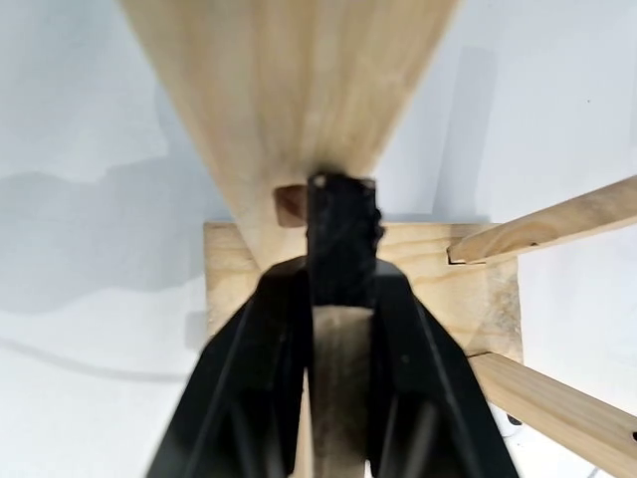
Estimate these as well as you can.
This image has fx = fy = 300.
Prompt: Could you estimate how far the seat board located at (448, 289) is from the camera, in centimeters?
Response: 23.3 centimeters

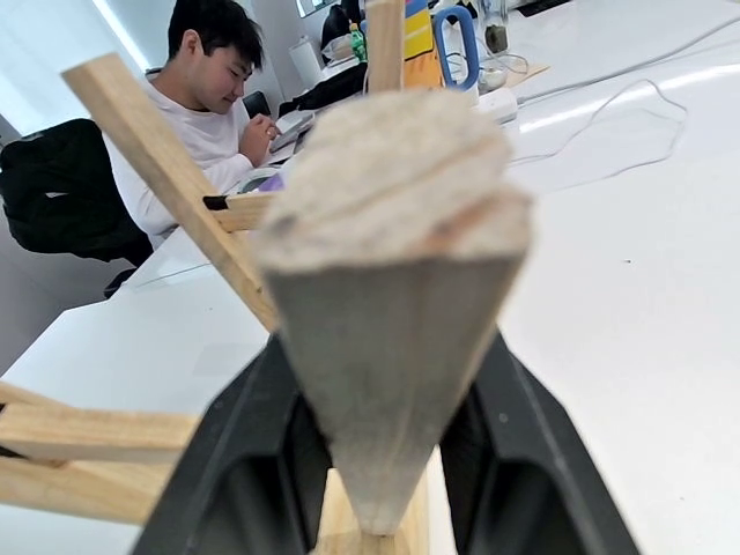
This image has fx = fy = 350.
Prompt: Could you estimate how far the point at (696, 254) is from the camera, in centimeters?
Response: 26.6 centimeters

